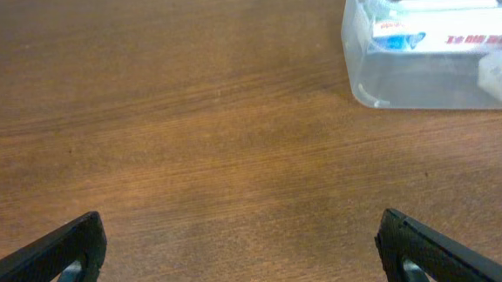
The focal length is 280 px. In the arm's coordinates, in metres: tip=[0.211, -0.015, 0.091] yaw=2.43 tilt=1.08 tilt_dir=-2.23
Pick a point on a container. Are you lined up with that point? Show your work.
Container: pixel (431, 35)
Going straight down, the gripper lands at: (257, 273)
Gap right in the image ≈ 0.153 m
Gap up in the image ≈ 0.176 m
Image right, in the arm's axes = (cos(yaw), sin(yaw)) = (cos(2.43), sin(2.43)) = (-0.757, 0.653)
Image up, in the arm's axes = (-sin(yaw), cos(yaw)) = (-0.653, -0.757)
Move = gap right × image right + gap up × image up = 0.153 × (-0.757, 0.653) + 0.176 × (-0.653, -0.757) = (-0.231, -0.033) m
Target = tip + move = (0.211, -0.015) + (-0.231, -0.033) = (-0.020, -0.048) m
Distance to move = √((-0.231)² + (-0.033)²) = 0.233 m
Lined up (within 0.02 m)? 0.233 ≥ 0.02, so no
